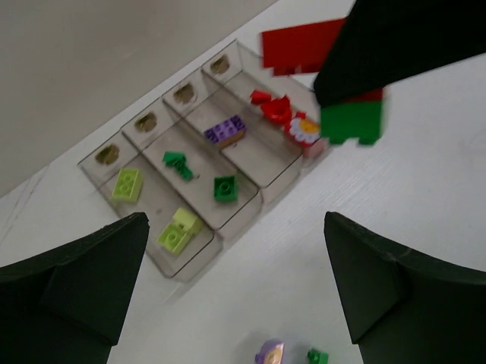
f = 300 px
Does the green brick near (129,181) need to be pushed right or left to be horizontally centred in the photo?
Answer: right
What camera-frame translation would place the green brick near (129,181) exactly where the yellow-green lego near (184,219) is (left/right, up/down, forward/back)? Give it in cm.
Answer: right: 9.5 centimeters, down: 5.2 centimeters and back: 5.0 centimeters
